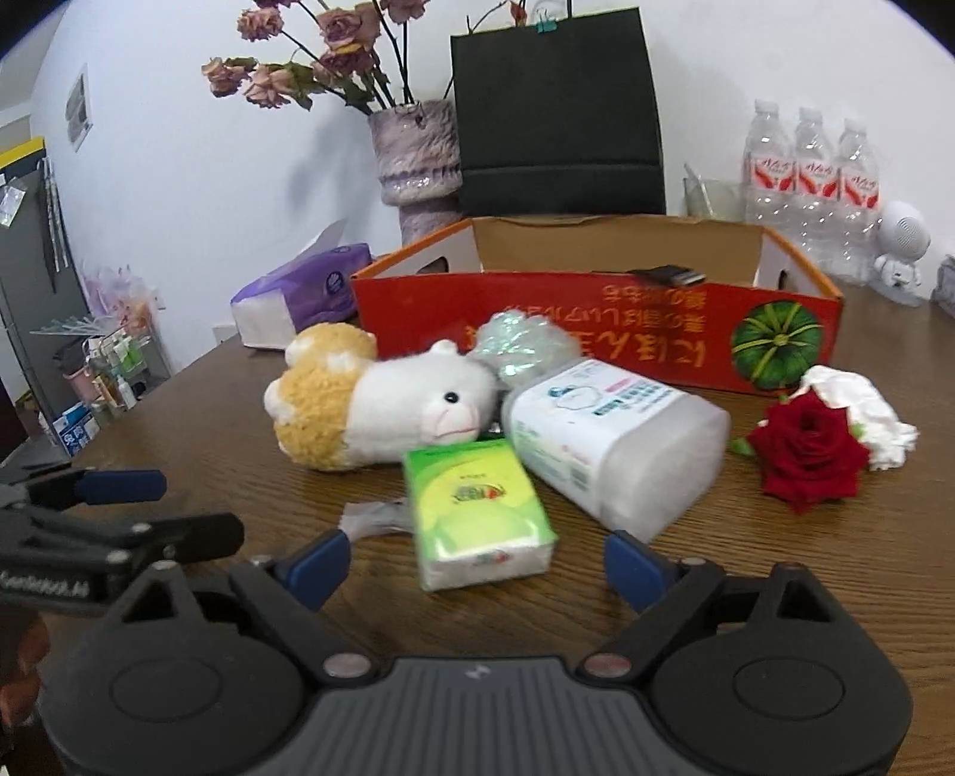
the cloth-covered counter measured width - No cloth-covered counter in view.
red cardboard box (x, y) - (597,316)
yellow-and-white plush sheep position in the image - (382,400)
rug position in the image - No rug in this image.
